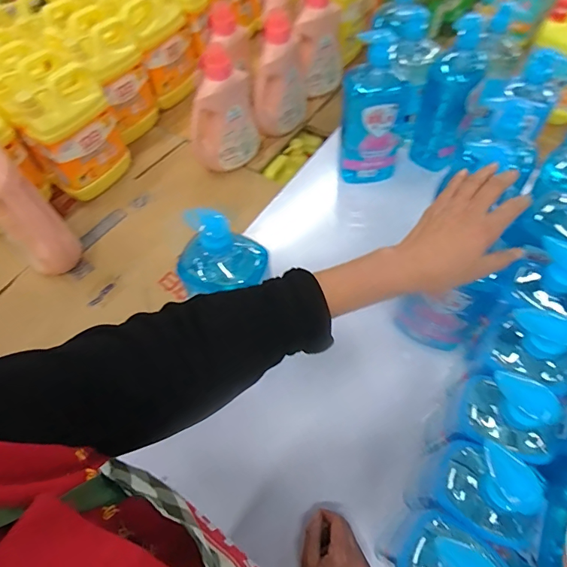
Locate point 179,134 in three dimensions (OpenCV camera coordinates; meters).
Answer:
(-0.239, -0.342, 0.965)

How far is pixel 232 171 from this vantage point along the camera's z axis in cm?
88.2

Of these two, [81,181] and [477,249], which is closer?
[477,249]

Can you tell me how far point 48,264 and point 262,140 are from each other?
0.499 metres

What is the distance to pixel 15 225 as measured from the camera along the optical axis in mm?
670

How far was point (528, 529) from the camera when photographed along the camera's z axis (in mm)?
383

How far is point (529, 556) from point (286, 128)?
843 mm

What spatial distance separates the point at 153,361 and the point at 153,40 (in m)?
0.820

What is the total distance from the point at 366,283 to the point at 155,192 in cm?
59.6

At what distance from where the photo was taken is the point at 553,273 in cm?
46.9

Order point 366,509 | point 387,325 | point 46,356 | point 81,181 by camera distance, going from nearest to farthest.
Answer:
point 46,356, point 366,509, point 387,325, point 81,181

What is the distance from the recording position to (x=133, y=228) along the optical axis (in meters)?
0.815

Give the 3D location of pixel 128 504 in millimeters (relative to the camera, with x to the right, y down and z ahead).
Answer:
(-101, 144, 273)

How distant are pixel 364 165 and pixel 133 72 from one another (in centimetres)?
52.7

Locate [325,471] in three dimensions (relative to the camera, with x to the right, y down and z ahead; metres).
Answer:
(0.058, 0.257, 0.574)

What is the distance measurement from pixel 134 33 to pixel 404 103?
23.08 inches

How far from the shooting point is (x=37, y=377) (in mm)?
311

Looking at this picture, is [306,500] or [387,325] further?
[387,325]

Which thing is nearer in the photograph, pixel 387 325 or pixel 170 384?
pixel 170 384

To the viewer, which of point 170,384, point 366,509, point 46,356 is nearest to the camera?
point 46,356

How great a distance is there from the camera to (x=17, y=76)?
0.751 meters

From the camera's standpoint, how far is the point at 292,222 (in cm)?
89.5

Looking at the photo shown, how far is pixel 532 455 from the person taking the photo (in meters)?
0.416
